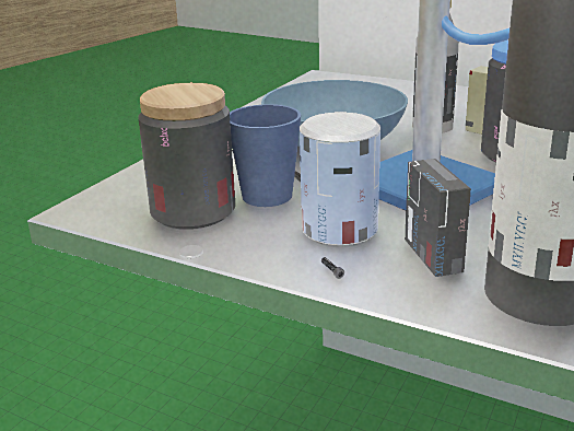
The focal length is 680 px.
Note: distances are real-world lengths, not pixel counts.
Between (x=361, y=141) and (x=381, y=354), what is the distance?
97.8cm

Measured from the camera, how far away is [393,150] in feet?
2.800

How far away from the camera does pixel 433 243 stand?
0.578m

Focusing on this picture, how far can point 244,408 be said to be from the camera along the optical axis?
1.388 m

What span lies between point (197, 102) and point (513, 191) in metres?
0.296

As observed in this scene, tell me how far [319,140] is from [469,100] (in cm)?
37.3

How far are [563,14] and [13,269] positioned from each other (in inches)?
69.82

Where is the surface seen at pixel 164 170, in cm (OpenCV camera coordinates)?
(-11.7, -4.3, 64.8)

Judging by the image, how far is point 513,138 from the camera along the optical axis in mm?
481

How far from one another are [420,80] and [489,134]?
0.156 meters

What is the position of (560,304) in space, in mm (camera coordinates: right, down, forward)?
(203, 66, 511)

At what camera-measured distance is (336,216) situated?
620 millimetres

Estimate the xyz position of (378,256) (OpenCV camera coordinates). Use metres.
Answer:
(0.083, 0.037, 0.620)

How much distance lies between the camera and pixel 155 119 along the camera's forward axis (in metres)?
0.634

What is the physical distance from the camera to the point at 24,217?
2.199m

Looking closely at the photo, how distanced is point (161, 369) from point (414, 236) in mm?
1018

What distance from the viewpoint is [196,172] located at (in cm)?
64.8

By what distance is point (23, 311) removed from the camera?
172.1cm
